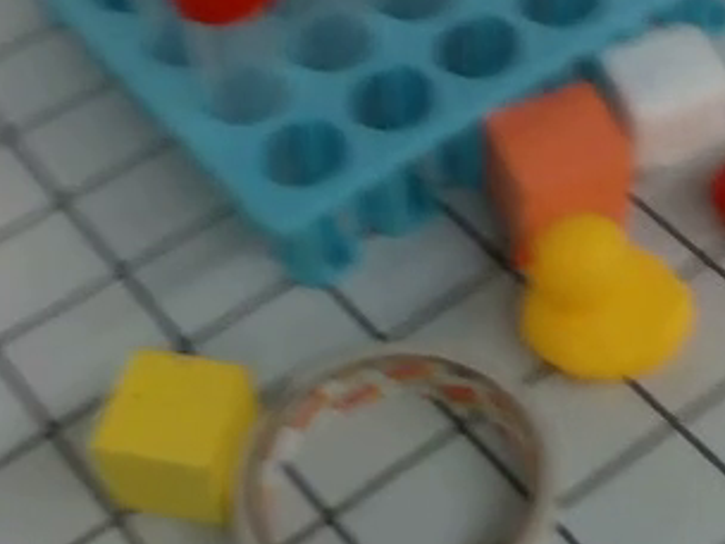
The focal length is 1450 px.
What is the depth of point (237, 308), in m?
0.454
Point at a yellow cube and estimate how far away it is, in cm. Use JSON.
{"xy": [177, 418], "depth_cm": 39.2}
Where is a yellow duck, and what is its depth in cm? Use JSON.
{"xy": [606, 316], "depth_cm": 41.0}
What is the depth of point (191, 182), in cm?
48.8
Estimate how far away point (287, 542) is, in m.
0.405
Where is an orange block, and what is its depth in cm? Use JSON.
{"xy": [559, 149], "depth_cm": 42.8}
